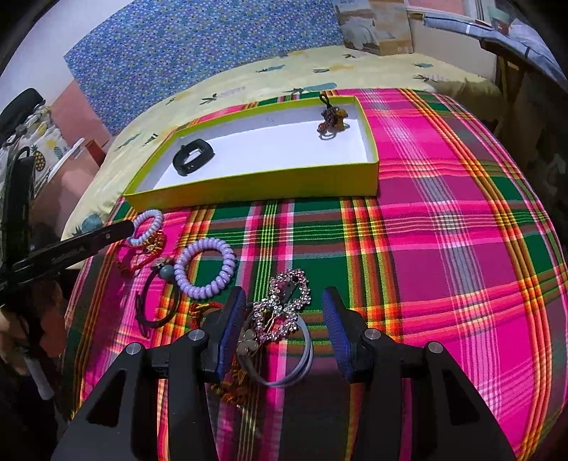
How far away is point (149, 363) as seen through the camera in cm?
6.1

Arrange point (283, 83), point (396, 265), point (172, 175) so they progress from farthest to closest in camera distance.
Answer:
point (283, 83), point (172, 175), point (396, 265)

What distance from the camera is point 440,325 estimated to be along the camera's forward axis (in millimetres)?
97

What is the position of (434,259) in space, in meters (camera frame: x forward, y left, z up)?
(0.121, -0.102, -0.015)

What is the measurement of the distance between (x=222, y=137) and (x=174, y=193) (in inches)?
5.61

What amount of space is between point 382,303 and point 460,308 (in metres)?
0.056

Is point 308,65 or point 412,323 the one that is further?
point 308,65

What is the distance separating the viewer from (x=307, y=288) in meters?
0.131

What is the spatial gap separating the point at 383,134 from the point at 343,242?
0.155 metres

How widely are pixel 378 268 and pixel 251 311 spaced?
8.4cm

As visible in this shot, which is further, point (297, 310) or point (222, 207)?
point (222, 207)

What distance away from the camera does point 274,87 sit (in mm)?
638

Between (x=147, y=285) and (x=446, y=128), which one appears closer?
(x=147, y=285)

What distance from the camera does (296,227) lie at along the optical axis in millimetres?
163

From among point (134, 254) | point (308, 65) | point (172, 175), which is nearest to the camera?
point (134, 254)

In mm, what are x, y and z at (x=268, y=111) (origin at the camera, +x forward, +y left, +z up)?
(256, 18, 168)

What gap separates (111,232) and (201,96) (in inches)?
37.76

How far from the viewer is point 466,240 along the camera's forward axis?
0.120 meters

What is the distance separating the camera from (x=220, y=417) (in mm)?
95

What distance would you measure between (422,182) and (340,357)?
0.534 ft

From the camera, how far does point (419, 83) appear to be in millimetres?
470

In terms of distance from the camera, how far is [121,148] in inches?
29.73

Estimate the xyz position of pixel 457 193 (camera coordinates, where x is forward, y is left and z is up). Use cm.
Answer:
(14.2, -15.3, 3.9)
